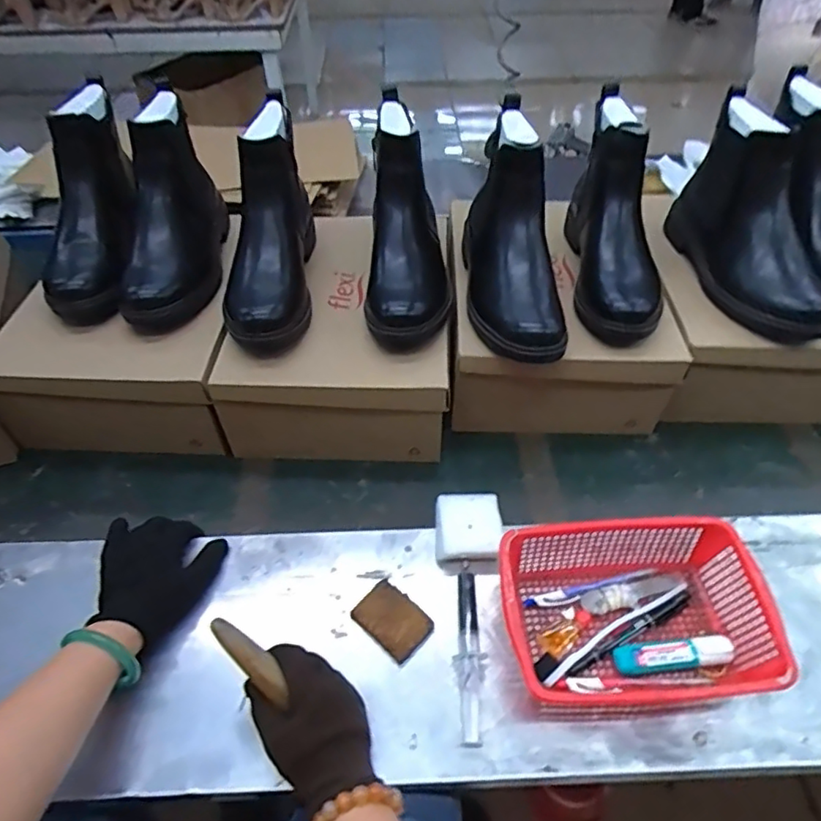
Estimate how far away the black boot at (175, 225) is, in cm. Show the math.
Endpoints: (170, 88), (160, 334)
Actual size ≈ 28.7 cm
Apparent size = √((170 − 160)² + (334 − 88)²) = 246 px
Focal length ≈ 580 px
Depth = focal length × actual size / apparent size = 580 × 28.7 / 246 = 67.7 cm
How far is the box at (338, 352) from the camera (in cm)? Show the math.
Endpoints: (330, 217), (332, 460)
Actual size ≈ 31.4 cm
Apparent size = √((332 − 330)² + (460 − 217)²) = 243 px
Depth = focal length × actual size / apparent size = 580 × 31.4 / 243 = 74.9 cm
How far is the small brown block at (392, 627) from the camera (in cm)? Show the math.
Endpoints: (367, 594), (420, 647)
Actual size ≈ 7.1 cm
Apparent size = √((420 − 367)² + (647 − 594)²) = 75 px
Depth = focal length × actual size / apparent size = 580 × 7.1 / 75 = 54.9 cm
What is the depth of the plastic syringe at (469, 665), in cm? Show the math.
Endpoints: (466, 562), (465, 747)
Actual size ≈ 16.7 cm
Apparent size = √((466 − 465)² + (747 − 562)²) = 185 px
Depth = focal length × actual size / apparent size = 580 × 16.7 / 185 = 52.4 cm
